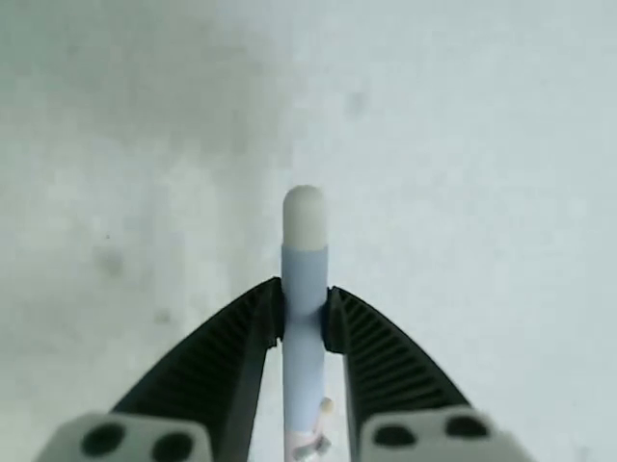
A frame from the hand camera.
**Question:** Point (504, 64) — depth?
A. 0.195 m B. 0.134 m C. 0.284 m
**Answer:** A.

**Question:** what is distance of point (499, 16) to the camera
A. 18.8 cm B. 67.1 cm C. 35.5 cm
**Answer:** A.

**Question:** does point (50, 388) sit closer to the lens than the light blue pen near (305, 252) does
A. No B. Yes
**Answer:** A.

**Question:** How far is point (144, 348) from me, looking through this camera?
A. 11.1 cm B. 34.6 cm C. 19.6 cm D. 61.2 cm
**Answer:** C.

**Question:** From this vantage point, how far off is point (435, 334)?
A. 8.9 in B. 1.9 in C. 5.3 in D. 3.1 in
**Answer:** A.

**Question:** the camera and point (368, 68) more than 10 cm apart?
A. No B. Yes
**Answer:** B.

